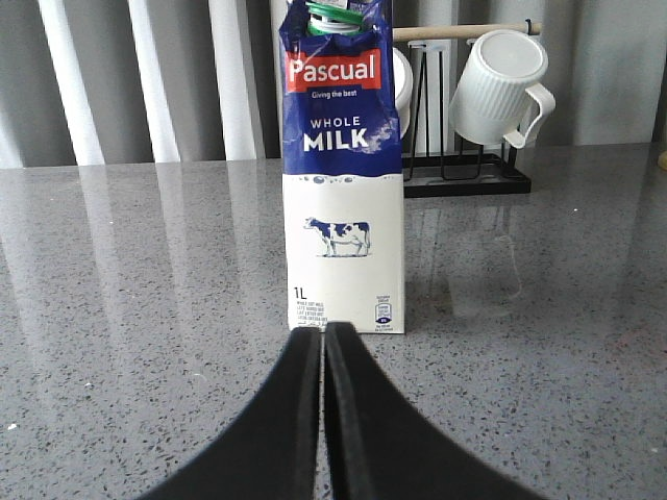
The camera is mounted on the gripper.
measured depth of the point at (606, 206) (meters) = 0.533
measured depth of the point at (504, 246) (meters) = 0.450
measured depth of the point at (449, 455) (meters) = 0.065
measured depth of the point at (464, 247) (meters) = 0.451
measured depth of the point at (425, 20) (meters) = 0.708
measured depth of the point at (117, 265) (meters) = 0.444
